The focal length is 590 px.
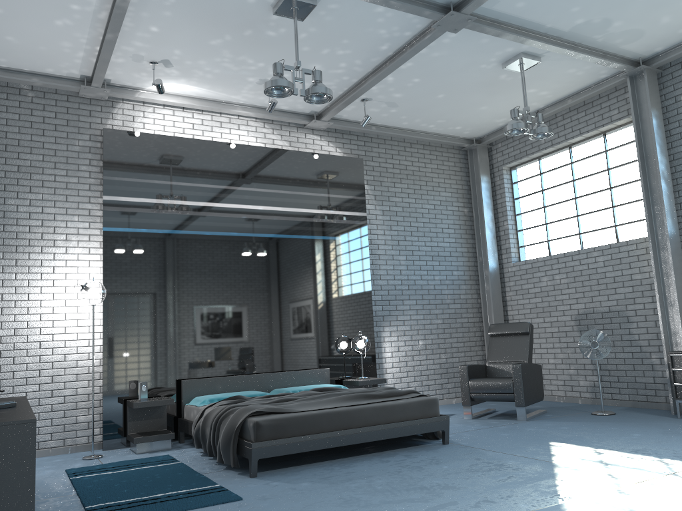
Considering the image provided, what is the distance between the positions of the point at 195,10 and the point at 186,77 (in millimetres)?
1380

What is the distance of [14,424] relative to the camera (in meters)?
2.97

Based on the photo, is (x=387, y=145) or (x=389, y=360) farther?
(x=387, y=145)

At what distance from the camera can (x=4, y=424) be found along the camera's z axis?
2950mm

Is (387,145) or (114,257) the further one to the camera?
(387,145)

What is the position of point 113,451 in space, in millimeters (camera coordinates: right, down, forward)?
(-2334, 2013, 6062)

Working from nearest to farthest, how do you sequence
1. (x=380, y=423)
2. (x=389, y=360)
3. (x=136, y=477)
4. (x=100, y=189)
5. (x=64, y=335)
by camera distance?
(x=136, y=477) < (x=380, y=423) < (x=64, y=335) < (x=100, y=189) < (x=389, y=360)

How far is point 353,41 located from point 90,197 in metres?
3.34

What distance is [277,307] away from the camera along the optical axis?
7.30 m

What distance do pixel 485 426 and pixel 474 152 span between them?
4614 millimetres

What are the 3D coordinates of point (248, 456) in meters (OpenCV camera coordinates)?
(-0.71, 1.55, 4.53)

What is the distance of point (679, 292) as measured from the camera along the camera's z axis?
6.39 metres

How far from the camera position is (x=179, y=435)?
6.35 metres

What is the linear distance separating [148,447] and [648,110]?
6581 millimetres

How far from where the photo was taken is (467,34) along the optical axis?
6004 mm

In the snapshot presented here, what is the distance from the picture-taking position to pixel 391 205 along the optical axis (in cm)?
856

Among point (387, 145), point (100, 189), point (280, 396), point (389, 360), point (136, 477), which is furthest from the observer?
point (387, 145)

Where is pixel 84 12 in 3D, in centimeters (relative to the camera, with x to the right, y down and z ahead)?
(-228, -216, 524)

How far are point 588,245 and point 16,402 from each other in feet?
22.5

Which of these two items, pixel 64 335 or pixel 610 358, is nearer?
pixel 64 335

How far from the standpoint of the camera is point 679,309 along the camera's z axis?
634 centimetres

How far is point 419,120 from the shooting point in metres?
8.33

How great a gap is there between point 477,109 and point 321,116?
214 centimetres
